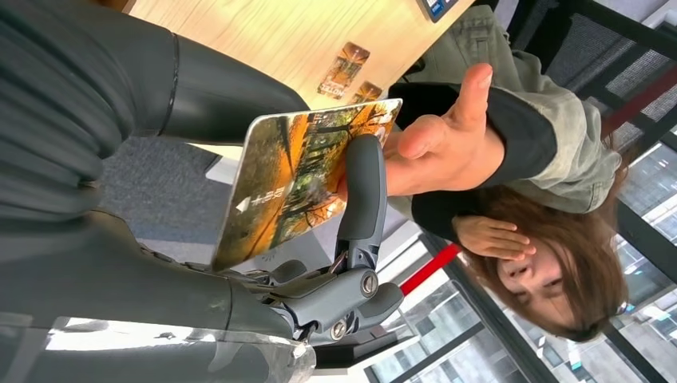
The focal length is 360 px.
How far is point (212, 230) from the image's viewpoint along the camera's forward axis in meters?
2.251
